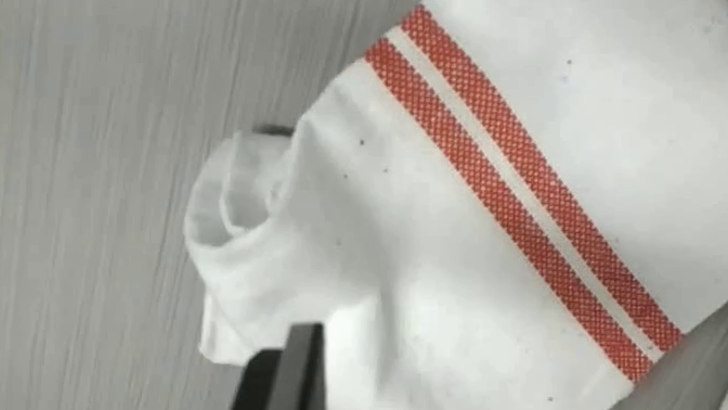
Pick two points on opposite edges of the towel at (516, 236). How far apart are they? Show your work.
Real size ≈ 14.0 cm
Opposite edges: (377, 42), (628, 393)
Size in pixels = √((628 - 377)² + (393 - 42)²) = 432 px
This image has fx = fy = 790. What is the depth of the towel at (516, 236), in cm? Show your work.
Distance = focal length · real size / size in pixels = 790 · 14.0 / 432 = 25.6 cm
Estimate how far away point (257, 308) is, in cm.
22.1
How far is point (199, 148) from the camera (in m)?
0.270
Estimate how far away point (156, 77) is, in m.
0.260
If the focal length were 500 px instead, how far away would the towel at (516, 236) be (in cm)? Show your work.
Distance = focal length · real size / size in pixels = 500 · 14.0 / 432 = 16.2 cm
